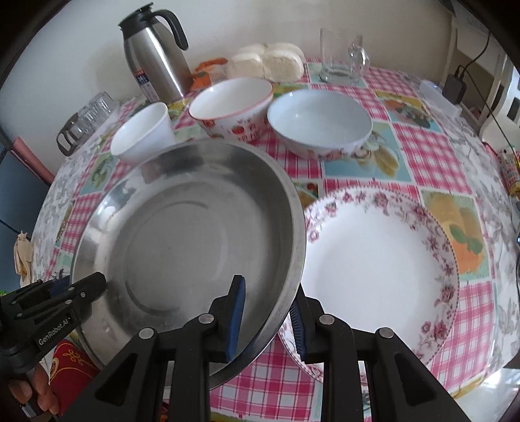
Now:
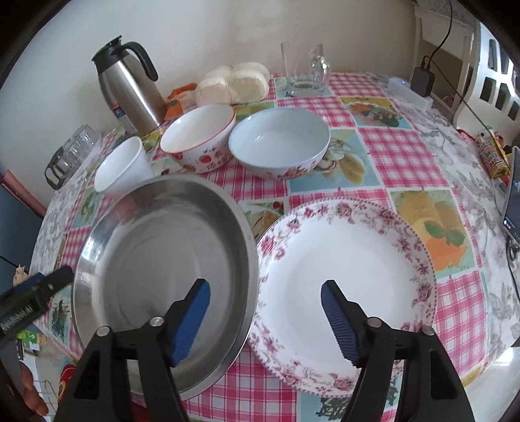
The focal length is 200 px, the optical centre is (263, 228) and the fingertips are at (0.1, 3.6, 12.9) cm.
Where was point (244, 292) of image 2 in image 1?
[281, 273]
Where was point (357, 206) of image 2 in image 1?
[394, 198]
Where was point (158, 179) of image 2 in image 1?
[189, 143]
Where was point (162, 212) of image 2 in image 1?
[188, 180]
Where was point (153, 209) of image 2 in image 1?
[178, 176]
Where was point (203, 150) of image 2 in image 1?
[238, 120]
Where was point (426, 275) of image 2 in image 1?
[451, 276]
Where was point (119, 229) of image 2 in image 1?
[136, 196]
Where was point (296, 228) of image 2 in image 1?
[333, 211]
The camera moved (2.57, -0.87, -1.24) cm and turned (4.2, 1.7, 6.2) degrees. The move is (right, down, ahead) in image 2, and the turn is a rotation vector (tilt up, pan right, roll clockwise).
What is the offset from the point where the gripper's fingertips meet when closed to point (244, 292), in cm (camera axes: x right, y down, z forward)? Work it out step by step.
Match in image 1: (281, 273)
Lens distortion: small
With the camera's turn undone = (281, 273) rotated by (-4.2, -1.7, -6.2) degrees = (281, 287)
Disparity in x = 281 - 244 = 37 px
Pixels from centre = 281 - 263 = 18 px
Depth = (focal length * move right - pixels from centre * move ahead) / disparity = (200 * 2.57 - 18 * (-1.24)) / 37 = (514 - (-22.32)) / 37 = 536.32 / 37 = 14.5 cm
Right of the camera ~ -1.4 cm
Down from the camera ~ 4.8 cm
From the fingertips = (right, down, depth) - fingertips = (-1.4, 4.8, 14.5) - (0.1, 3.6, 12.9) = (-1.5, 1.2, 1.6) cm
If I closed now, would that point be between the fingertips? maybe
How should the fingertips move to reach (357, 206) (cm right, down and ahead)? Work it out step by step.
Match in image 1: (394, 198)
Lens distortion: too large to triangulate
Depth ~ 17.8 cm
Right of the camera ~ 9.1 cm
Down from the camera ~ -2.2 cm
From the fingertips = (right, down, depth) - fingertips = (9.1, -2.2, 17.8) - (0.1, 3.6, 12.9) = (9.0, -5.8, 4.9) cm
If I closed now, would that point be between the fingertips? no
